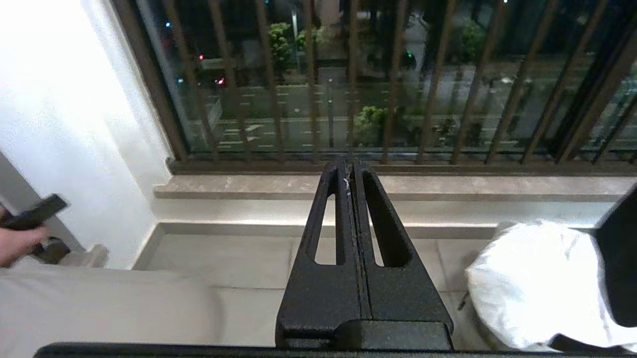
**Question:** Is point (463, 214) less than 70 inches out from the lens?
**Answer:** yes

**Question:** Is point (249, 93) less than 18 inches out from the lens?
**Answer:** no

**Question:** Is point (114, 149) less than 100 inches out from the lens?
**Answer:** yes

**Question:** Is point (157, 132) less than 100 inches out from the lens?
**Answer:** yes

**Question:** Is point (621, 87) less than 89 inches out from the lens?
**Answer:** yes

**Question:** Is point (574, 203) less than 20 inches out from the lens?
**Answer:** no

